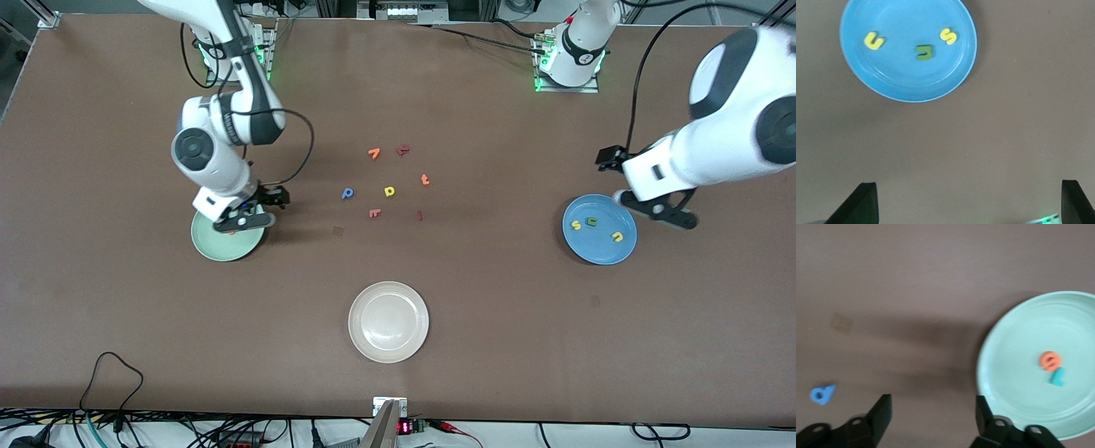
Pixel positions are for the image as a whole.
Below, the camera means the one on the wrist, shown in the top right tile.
How far does the hand need to go straight ahead to be even with the blue plate seen at (908, 3), in inches? Digits only.
Answer:
11.9
How much should the claw move across and up or down to aim at the blue plate seen at (908, 3), in inches? Digits only. Positive means right and down.
Answer:
-4.4, -5.3
